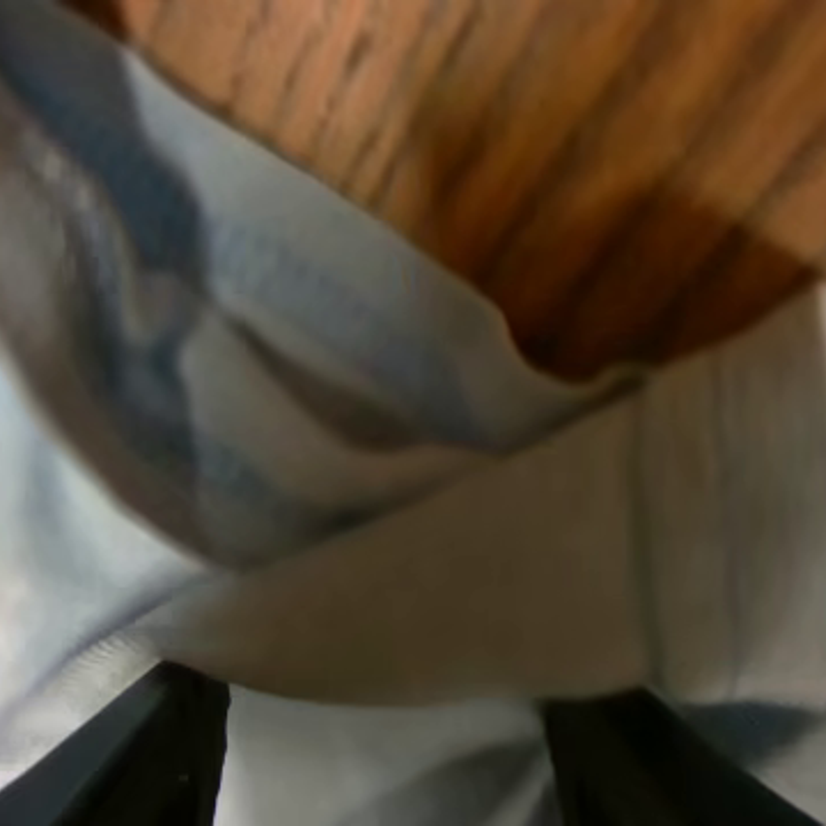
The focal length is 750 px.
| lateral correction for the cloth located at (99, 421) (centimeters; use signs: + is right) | -3.7 |
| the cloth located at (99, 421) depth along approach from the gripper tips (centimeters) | 1.5 |
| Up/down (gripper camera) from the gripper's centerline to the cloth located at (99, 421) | up |
